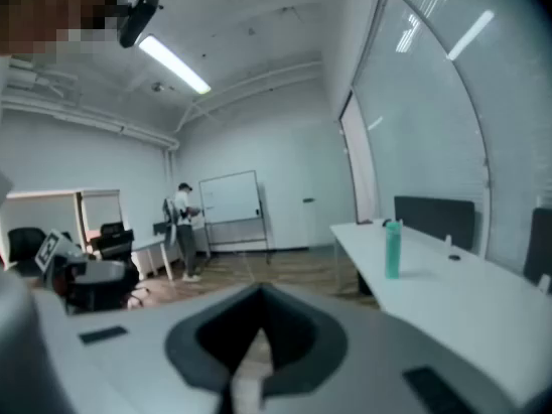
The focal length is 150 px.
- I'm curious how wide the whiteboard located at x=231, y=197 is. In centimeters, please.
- about 106.8 centimeters
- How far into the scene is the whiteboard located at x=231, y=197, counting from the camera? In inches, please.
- about 108.1 inches
